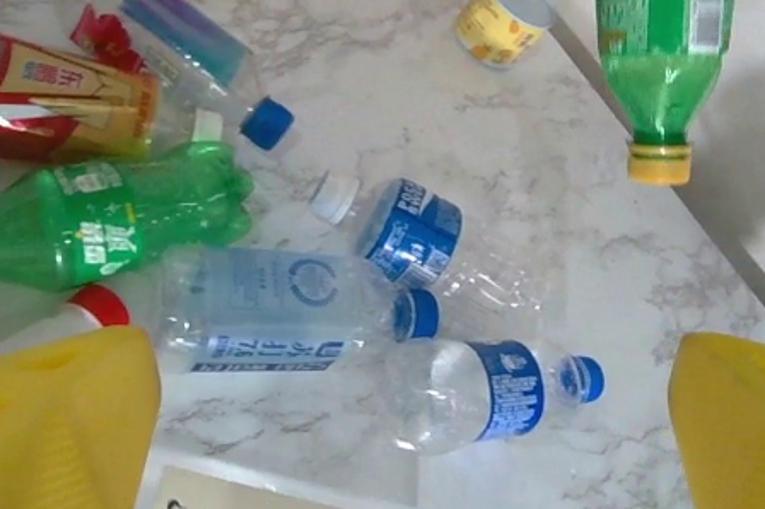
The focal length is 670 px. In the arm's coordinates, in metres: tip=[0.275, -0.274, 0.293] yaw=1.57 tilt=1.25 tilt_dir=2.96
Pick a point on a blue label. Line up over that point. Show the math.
Blue label: pixel (518, 393)
Spot straight below the gripper: below the picture
Offset right in the picture ≈ 0.190 m
Offset up in the picture ≈ 0.100 m
Picture right, in the arm's axes = (cos(yaw), sin(yaw)) = (cos(1.57), sin(1.57)) = (0.001, 1.000)
Picture up, in the arm's axes = (-sin(yaw), cos(yaw)) = (-1.000, 0.001)
Move = offset right * picture right + offset up * picture up = 0.190 * (0.001, 1.000) + 0.100 * (-1.000, 0.001) = (-0.100, 0.190) m
New position = tip + move = (0.275, -0.274) + (-0.100, 0.190) = (0.175, -0.084) m
Length of the move = sqrt((-0.100)^2 + 0.190^2) = 0.215 m
Lined up to begin with (within 0.02 m)? 0.215 >= 0.02, so no
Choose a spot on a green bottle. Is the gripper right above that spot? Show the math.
Green bottle: pixel (74, 226)
Spot straight below the gripper: below the picture
Offset right in the picture ≈ -0.059 m
Offset up in the picture ≈ 0.130 m
Picture right, in the arm's axes = (cos(yaw), sin(yaw)) = (cos(1.57), sin(1.57)) = (0.001, 1.000)
Picture up, in the arm's axes = (-sin(yaw), cos(yaw)) = (-1.000, 0.001)
Move = offset right * picture right + offset up * picture up = -0.059 * (0.001, 1.000) + 0.130 * (-1.000, 0.001) = (-0.130, -0.059) m
New position = tip + move = (0.275, -0.274) + (-0.130, -0.059) = (0.145, -0.333) m
Length of the move = sqrt((-0.130)^2 + (-0.059)^2) = 0.143 m
Lined up (within 0.02 m)? 0.143 >= 0.02, so no
